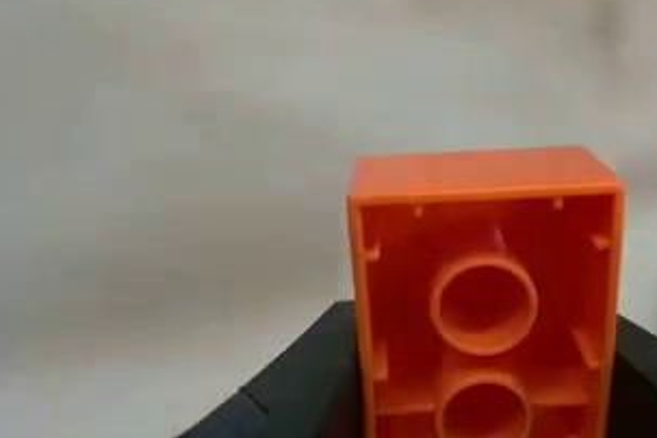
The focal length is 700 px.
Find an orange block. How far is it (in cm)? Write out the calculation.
Position in the image: (486, 380)
Opposite edges: (363, 371), (606, 371)
Apparent size = 606 - 363 = 243 px
True size ~ 2.9 cm
Distance = focal length * true size / apparent size = 700 * 2.9 / 243 = 8.4 cm
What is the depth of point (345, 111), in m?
0.256
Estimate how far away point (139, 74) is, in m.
0.235
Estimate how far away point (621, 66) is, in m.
0.290
